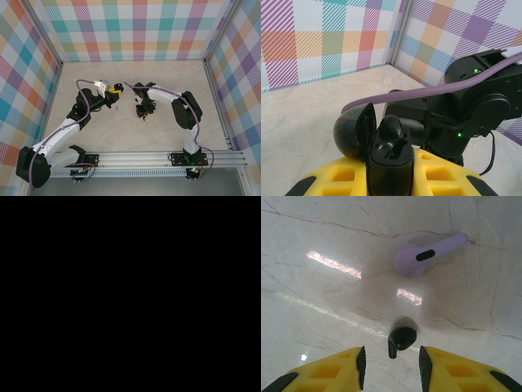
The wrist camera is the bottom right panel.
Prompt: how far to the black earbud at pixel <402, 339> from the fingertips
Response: 1.3 cm

